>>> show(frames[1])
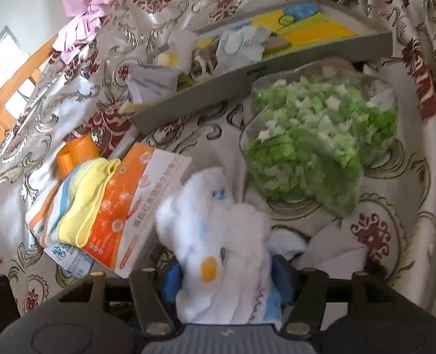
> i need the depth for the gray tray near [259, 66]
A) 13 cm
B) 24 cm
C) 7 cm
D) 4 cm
B)
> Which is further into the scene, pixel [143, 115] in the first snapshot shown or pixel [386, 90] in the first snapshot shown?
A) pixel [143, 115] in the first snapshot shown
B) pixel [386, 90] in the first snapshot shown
A)
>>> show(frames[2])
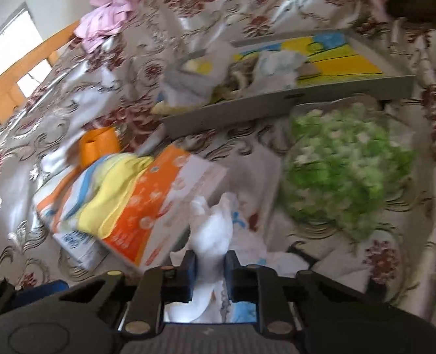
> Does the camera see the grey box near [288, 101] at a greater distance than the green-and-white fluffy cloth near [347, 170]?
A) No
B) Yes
B)
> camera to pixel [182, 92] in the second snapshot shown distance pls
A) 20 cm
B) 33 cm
B)
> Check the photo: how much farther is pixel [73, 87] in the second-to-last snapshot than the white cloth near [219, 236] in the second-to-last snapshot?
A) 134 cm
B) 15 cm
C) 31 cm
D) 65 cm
C)
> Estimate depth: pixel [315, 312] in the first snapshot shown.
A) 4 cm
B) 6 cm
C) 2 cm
B)
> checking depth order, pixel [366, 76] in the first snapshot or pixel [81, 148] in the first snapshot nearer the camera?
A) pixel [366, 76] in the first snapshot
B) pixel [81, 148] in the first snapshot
A)
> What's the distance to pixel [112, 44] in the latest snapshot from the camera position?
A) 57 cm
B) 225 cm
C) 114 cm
A)
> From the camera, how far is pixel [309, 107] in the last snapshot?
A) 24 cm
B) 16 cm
A)
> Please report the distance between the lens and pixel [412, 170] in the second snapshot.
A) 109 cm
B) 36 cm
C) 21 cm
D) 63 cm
C)
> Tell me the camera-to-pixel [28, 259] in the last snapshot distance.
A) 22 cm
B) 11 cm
A)
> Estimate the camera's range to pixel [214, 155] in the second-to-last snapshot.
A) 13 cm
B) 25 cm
B)
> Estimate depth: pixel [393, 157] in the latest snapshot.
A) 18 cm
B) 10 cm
A)
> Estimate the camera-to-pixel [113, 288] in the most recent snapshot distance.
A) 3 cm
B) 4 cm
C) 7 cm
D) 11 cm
C)
